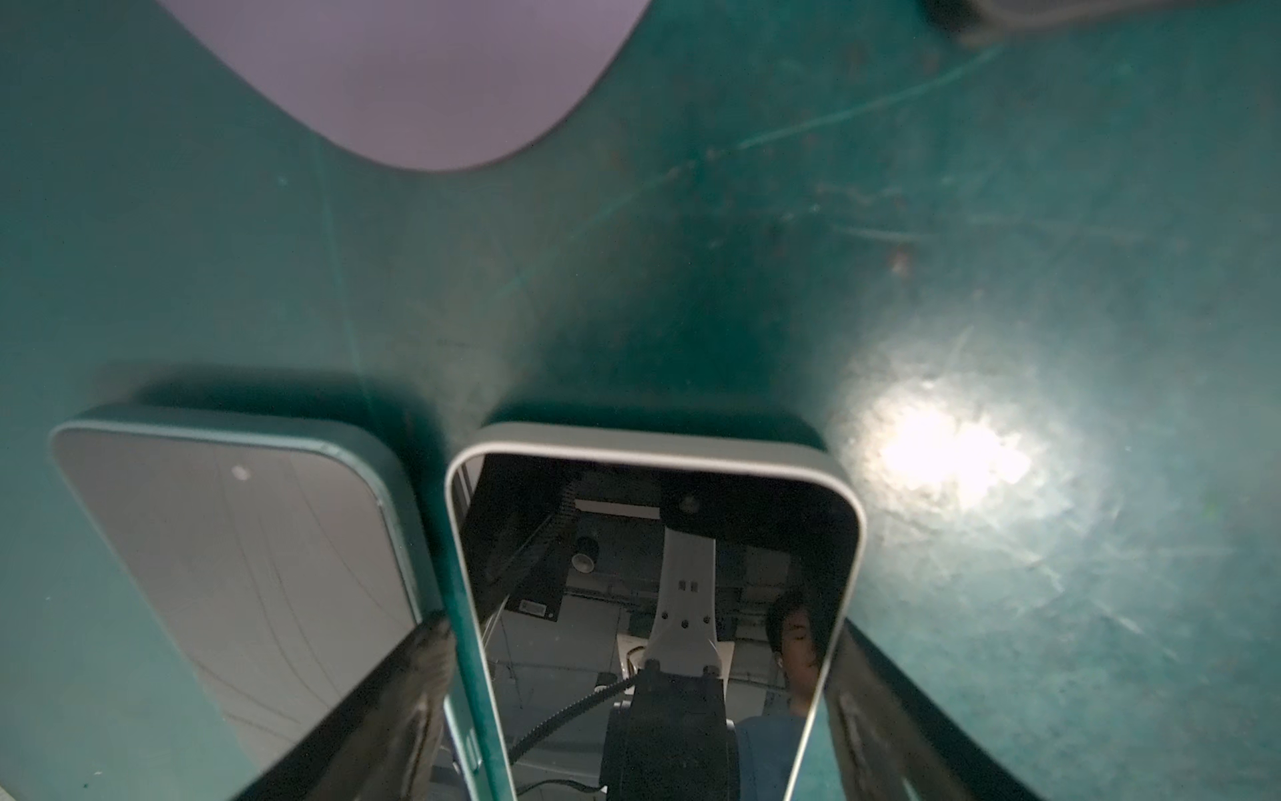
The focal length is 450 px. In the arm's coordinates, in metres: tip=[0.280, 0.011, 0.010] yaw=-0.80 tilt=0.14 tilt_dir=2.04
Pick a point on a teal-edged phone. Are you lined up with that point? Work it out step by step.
Teal-edged phone: pixel (228, 555)
Where the gripper would land: (629, 641)
Gap right in the picture ≈ -0.086 m
Gap up in the picture ≈ 0.014 m
Picture right, in the arm's axes = (cos(yaw), sin(yaw)) = (cos(-0.80), sin(-0.80)) = (0.697, -0.717)
Picture up, in the arm's axes = (-sin(yaw), cos(yaw)) = (0.717, 0.697)
Move = gap right * picture right + gap up * picture up = -0.086 * (0.697, -0.717) + 0.014 * (0.717, 0.697) = (-0.050, 0.071) m
Target = tip + move = (0.280, 0.011) + (-0.050, 0.071) = (0.230, 0.082) m
Length of the move = sqrt((-0.050)^2 + 0.071^2) = 0.087 m
Lined up (within 0.02 m)? 0.087 >= 0.02, so no
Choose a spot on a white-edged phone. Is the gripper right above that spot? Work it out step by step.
White-edged phone: pixel (658, 555)
Where the gripper would land: (629, 641)
Gap right in the picture ≈ 0.005 m
Gap up in the picture ≈ 0.023 m
Picture right, in the arm's axes = (cos(yaw), sin(yaw)) = (cos(-0.80), sin(-0.80)) = (0.697, -0.717)
Picture up, in the arm's axes = (-sin(yaw), cos(yaw)) = (0.717, 0.697)
Move = gap right * picture right + gap up * picture up = 0.005 * (0.697, -0.717) + 0.023 * (0.717, 0.697) = (0.020, 0.012) m
Target = tip + move = (0.280, 0.011) + (0.020, 0.012) = (0.300, 0.023) m
Length of the move = sqrt(0.020^2 + 0.012^2) = 0.023 m
Lined up (within 0.02 m)? 0.023 >= 0.02, so no
